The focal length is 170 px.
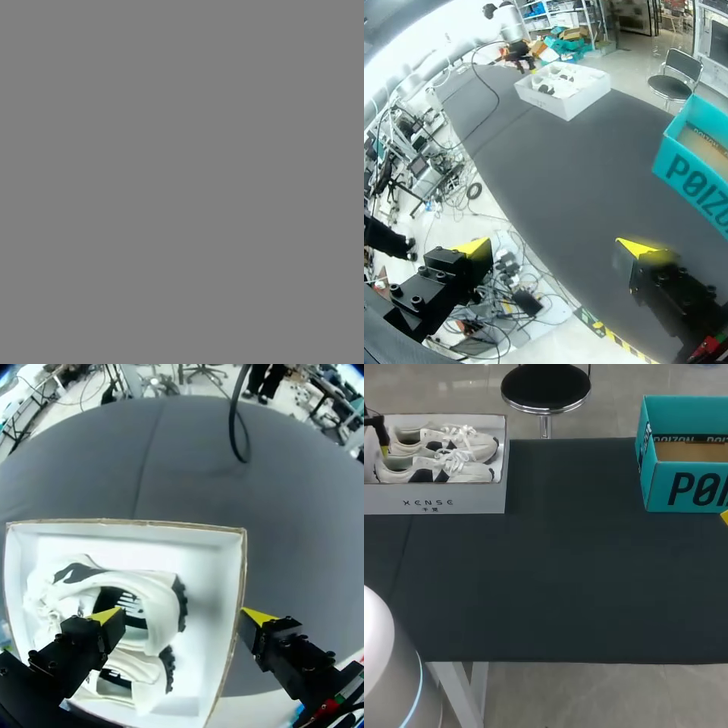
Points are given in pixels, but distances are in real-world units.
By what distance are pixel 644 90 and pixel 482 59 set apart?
4280 mm

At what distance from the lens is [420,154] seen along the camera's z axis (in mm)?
1594

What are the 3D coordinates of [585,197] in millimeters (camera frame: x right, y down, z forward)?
(110, 43, 468)

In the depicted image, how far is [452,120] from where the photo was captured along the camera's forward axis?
1022 millimetres

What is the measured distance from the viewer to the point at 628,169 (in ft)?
1.529

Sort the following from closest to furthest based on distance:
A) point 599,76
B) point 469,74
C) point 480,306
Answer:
point 599,76 → point 480,306 → point 469,74

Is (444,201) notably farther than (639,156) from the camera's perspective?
Yes

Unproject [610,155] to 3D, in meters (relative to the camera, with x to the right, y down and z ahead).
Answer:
(0.203, -0.084, 0.508)

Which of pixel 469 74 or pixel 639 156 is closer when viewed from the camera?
pixel 639 156

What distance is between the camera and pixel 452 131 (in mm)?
2513

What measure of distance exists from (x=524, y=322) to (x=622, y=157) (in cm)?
109.4

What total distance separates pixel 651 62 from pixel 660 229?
3.222 metres

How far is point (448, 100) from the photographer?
4.420 ft

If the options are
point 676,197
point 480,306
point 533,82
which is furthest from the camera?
point 480,306

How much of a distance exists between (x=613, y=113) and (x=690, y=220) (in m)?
0.482

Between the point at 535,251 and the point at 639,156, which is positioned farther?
the point at 639,156

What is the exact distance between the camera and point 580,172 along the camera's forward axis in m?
0.509

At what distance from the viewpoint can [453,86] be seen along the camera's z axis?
162.4 centimetres

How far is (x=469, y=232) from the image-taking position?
4.752 ft

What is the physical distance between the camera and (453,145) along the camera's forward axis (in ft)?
7.420

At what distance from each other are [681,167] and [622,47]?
12.931 ft

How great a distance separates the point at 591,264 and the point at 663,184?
302mm

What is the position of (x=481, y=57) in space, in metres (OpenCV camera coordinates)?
(-1.859, -3.451, 3.552)
